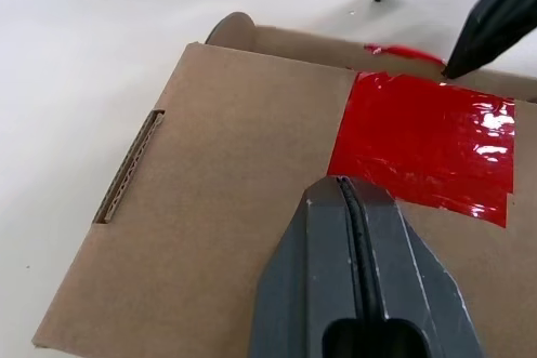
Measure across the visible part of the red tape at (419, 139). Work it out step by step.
Physical size: about 4.7 cm
Edge pixels: (342, 119), (512, 164)
Size in the image = sqrt((512 - 342)^2 + (164 - 119)^2) = 176 px
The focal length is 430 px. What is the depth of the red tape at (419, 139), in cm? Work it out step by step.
Depth = focal length * physical size / size in the image = 430 * 4.7 / 176 = 11.5 cm
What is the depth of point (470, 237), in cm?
10.2
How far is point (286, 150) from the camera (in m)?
0.116
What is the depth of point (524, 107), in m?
0.129
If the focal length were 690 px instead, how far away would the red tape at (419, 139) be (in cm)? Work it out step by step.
Depth = focal length * physical size / size in the image = 690 * 4.7 / 176 = 18.4 cm
